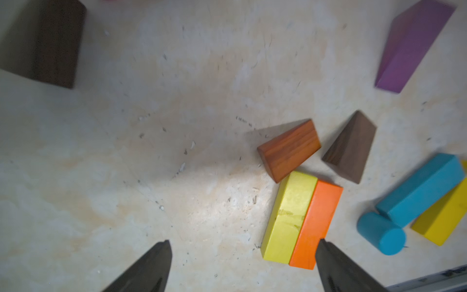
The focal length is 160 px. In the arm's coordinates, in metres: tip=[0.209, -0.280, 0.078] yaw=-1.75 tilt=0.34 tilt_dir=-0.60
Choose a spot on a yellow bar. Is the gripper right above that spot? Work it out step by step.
Yellow bar: pixel (299, 184)
Spot straight below the gripper: (229, 198)
Offset right in the image ≈ 0.063 m
Offset up in the image ≈ 0.016 m
Image right, in the arm's axes = (cos(yaw), sin(yaw)) = (cos(-1.75), sin(-1.75)) = (-0.178, -0.984)
Image up, in the arm's axes = (-sin(yaw), cos(yaw)) = (0.984, -0.178)
Move = offset right · image right + offset up · image up = 0.063 · (-0.178, -0.984) + 0.016 · (0.984, -0.178) = (0.005, -0.065) m
New position = tip + move = (0.209, -0.280) + (0.005, -0.065) = (0.214, -0.345) m
Distance to move = √(0.005² + (-0.065)²) = 0.065 m
Lined up (within 0.02 m)? 0.065 ≥ 0.02, so no
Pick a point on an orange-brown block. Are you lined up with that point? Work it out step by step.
Orange-brown block: pixel (284, 152)
Spot straight below the gripper: (229, 198)
Offset right in the image ≈ 0.046 m
Offset up in the image ≈ 0.044 m
Image right, in the arm's axes = (cos(yaw), sin(yaw)) = (cos(-1.75), sin(-1.75)) = (-0.178, -0.984)
Image up, in the arm's axes = (-sin(yaw), cos(yaw)) = (0.984, -0.178)
Move = offset right · image right + offset up · image up = 0.046 · (-0.178, -0.984) + 0.044 · (0.984, -0.178) = (0.035, -0.053) m
New position = tip + move = (0.209, -0.280) + (0.035, -0.053) = (0.244, -0.333) m
Distance to move = √(0.035² + (-0.053)²) = 0.064 m
Lined up (within 0.02 m)? 0.064 ≥ 0.02, so no
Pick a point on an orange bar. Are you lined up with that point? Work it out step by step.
Orange bar: pixel (326, 195)
Spot straight below the gripper: (229, 198)
Offset right in the image ≈ 0.092 m
Offset up in the image ≈ 0.003 m
Image right, in the arm's axes = (cos(yaw), sin(yaw)) = (cos(-1.75), sin(-1.75)) = (-0.178, -0.984)
Image up, in the arm's axes = (-sin(yaw), cos(yaw)) = (0.984, -0.178)
Move = offset right · image right + offset up · image up = 0.092 · (-0.178, -0.984) + 0.003 · (0.984, -0.178) = (-0.013, -0.091) m
New position = tip + move = (0.209, -0.280) + (-0.013, -0.091) = (0.196, -0.371) m
Distance to move = √((-0.013)² + (-0.091)²) = 0.092 m
Lined up (within 0.02 m)? 0.092 ≥ 0.02, so no
